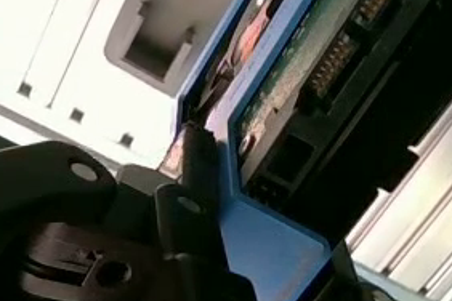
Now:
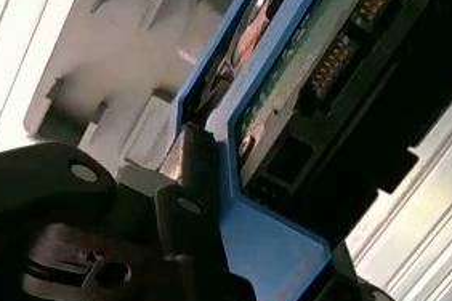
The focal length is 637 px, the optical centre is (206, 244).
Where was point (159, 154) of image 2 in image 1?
hidden
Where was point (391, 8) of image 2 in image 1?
moved
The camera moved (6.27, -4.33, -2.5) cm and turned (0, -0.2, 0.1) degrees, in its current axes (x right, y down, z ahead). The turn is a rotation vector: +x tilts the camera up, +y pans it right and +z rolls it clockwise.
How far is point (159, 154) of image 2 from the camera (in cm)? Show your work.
Match in image 1: hidden, so can't triangulate
Depth ≈ 45.8 cm
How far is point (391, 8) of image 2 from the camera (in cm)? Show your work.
Match in image 1: it moved, so can't triangulate
Depth ≈ 12.0 cm
